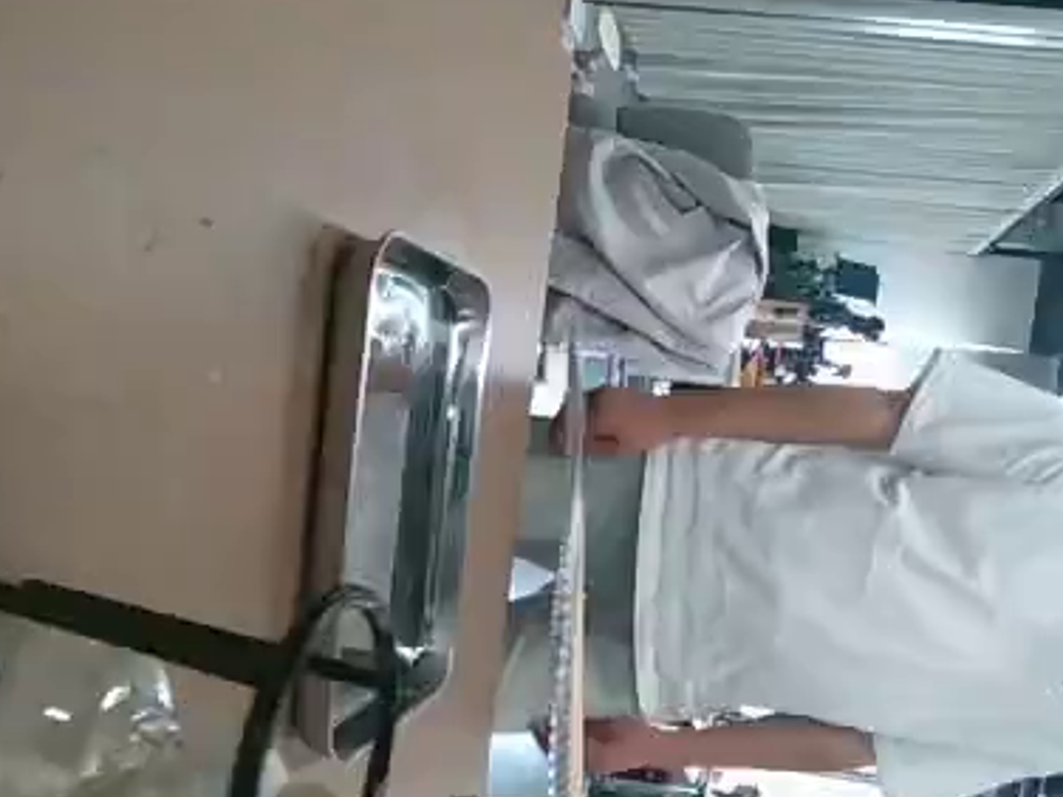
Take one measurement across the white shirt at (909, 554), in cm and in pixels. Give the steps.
Real size ~ 44.5 cm
Endpoints: (841, 726), (983, 369)
Apparent size = sqrt((983 - 841)**2 + (726 - 369)**2) = 384 px
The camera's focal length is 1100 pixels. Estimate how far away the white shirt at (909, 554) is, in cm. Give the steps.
Distance = focal length * real size / apparent size = 1100 * 44.5 / 384 = 127.5 cm
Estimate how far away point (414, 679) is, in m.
0.68
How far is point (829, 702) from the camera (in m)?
1.27
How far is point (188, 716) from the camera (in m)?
0.42
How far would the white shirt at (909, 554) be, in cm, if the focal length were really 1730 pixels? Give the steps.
Distance = focal length * real size / apparent size = 1730 * 44.5 / 384 = 200.5 cm
